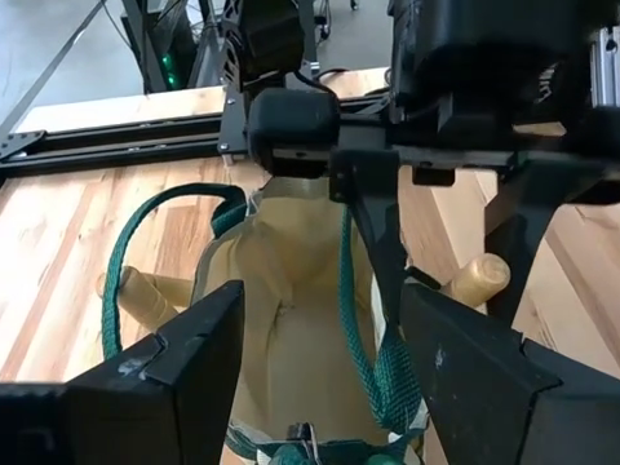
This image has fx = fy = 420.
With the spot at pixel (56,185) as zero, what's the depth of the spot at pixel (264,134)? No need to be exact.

-14 inches.

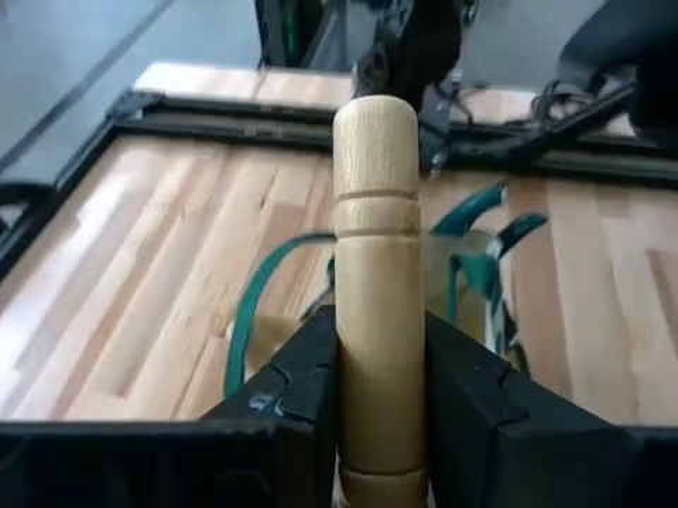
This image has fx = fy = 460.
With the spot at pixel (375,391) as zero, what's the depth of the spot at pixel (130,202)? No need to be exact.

17 inches.

